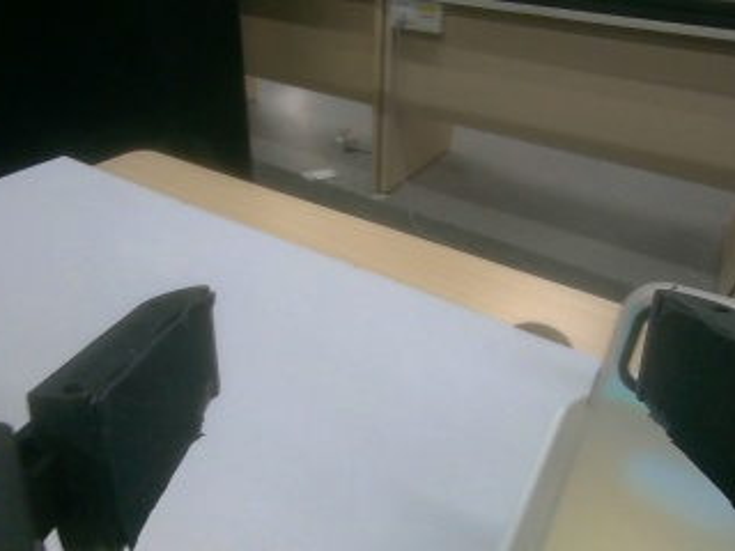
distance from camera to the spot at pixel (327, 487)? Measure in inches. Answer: Roughly 10.1 in.
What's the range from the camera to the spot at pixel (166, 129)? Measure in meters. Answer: Roughly 1.506 m.
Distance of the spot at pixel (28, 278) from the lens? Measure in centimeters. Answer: Roughly 39.2 cm.
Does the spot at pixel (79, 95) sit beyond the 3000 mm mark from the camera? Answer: No.
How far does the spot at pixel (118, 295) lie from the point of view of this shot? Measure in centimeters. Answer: Roughly 38.0 cm.
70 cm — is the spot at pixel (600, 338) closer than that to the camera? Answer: Yes.
